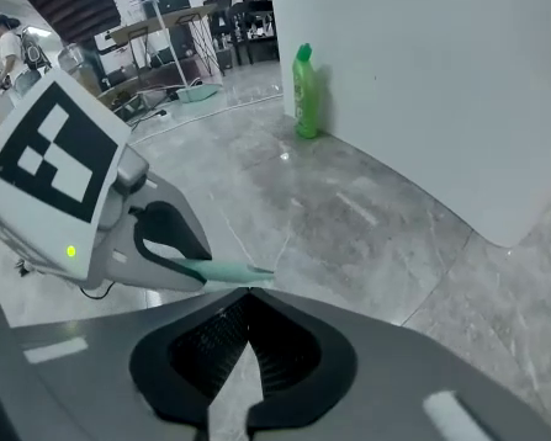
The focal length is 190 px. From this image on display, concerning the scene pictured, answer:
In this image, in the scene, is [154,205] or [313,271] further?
[313,271]

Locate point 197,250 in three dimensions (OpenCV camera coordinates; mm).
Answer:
(-77, 31, 177)

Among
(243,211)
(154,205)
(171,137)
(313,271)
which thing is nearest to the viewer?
(154,205)

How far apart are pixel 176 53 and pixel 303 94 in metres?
2.955

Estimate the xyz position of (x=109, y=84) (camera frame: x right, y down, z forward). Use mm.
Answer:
(-2542, -2100, 1784)

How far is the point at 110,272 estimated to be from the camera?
3.65 inches

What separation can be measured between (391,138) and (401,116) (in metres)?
0.050

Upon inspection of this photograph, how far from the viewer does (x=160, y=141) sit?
1.987 feet

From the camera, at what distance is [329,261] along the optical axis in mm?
251

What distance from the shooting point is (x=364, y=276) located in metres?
0.231

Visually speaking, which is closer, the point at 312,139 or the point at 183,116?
the point at 312,139

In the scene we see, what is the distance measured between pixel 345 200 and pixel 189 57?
10.475 ft

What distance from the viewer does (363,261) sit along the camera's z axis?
244 millimetres

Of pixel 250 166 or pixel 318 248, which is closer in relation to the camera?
pixel 318 248

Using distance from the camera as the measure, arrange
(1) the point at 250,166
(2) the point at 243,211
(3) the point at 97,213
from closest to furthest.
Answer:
(3) the point at 97,213, (2) the point at 243,211, (1) the point at 250,166

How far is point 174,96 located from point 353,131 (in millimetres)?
1326

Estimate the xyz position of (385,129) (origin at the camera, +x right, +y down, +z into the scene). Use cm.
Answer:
(22.8, -18.0, 33.2)

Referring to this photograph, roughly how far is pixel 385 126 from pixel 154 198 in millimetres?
415

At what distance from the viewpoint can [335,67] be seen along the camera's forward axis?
33.9 centimetres

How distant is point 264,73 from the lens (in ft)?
4.266

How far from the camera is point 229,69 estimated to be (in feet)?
6.490

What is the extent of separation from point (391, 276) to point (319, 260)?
0.321ft

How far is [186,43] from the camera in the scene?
1.821m
